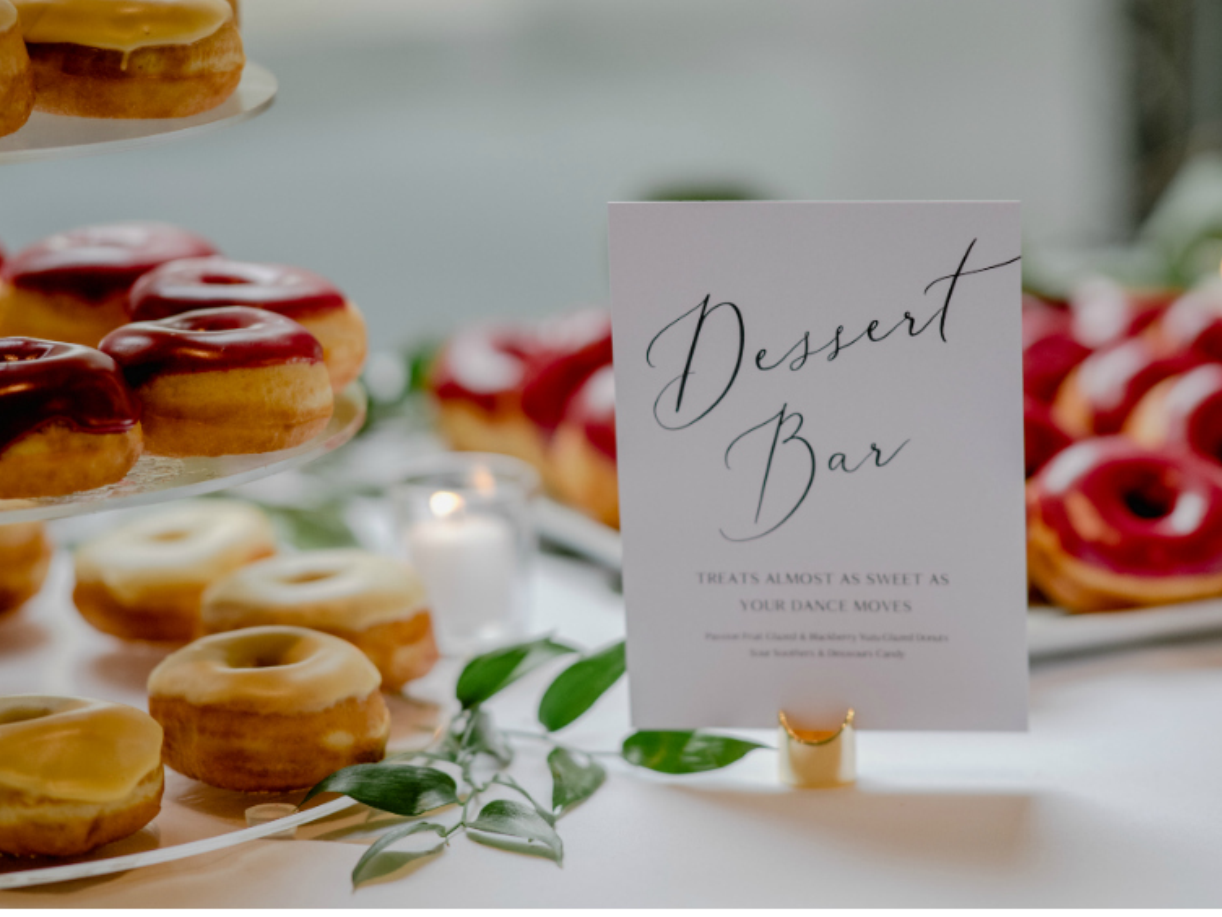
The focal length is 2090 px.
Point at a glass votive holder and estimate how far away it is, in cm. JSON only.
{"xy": [470, 545], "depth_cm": 81.9}
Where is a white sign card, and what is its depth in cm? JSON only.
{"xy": [819, 462], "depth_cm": 64.0}
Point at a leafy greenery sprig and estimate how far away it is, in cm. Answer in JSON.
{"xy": [498, 751], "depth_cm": 67.0}
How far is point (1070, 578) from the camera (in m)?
0.783
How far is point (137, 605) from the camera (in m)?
0.747
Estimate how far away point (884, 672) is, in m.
0.652
